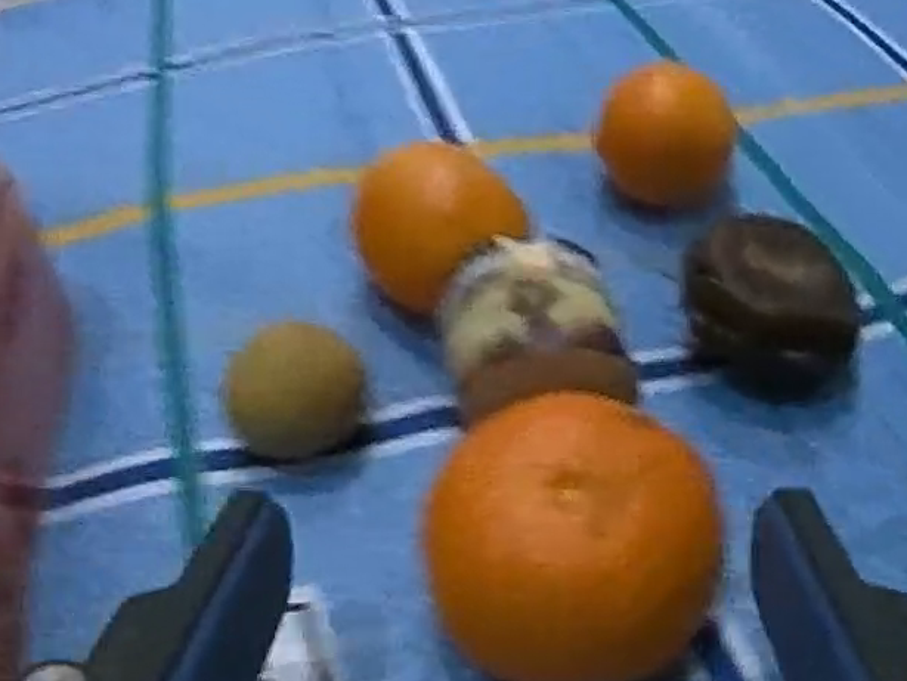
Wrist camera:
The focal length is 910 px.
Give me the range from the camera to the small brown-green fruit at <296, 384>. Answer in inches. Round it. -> 6
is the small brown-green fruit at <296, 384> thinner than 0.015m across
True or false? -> false
